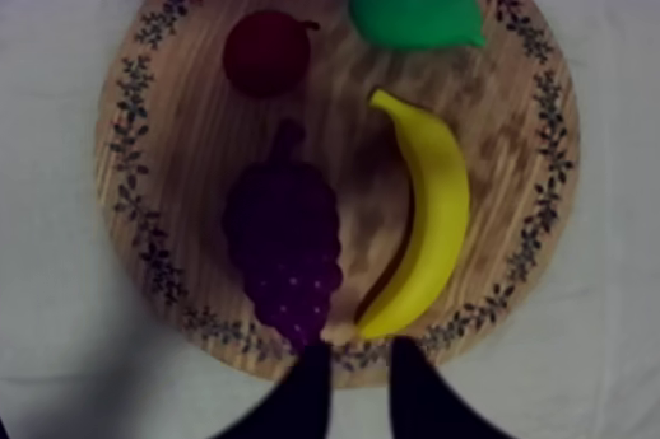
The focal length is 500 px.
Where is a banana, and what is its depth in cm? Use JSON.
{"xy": [432, 153], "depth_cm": 27.0}
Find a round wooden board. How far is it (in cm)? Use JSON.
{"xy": [182, 130], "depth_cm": 26.0}
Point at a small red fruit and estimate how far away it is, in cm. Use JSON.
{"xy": [265, 55], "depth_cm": 22.9}
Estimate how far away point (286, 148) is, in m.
0.249
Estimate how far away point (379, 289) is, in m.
0.306
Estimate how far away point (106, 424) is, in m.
0.294
